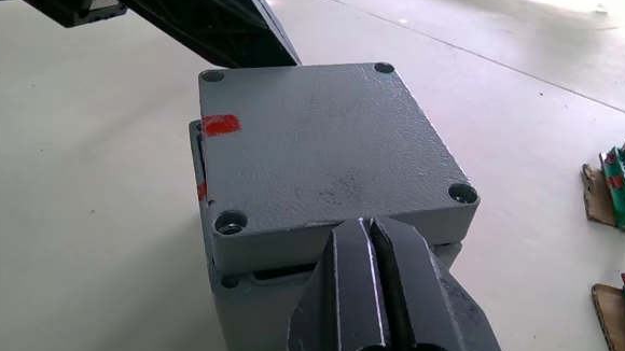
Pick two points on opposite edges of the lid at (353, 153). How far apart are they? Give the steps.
Actual span ≈ 7.1 cm
Edge pixels: (203, 175), (441, 141)
Apparent span = sqrt((441 - 203)^2 + (175 - 141)^2) = 240 px
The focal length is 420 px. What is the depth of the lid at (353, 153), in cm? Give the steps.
Distance = focal length * actual span / apparent span = 420 * 7.1 / 240 = 12.4 cm
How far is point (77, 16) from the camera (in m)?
0.136
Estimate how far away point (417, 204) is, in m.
0.109
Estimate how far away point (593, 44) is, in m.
0.326
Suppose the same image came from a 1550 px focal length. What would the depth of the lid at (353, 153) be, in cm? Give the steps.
Distance = focal length * actual span / apparent span = 1550 * 7.1 / 240 = 45.9 cm
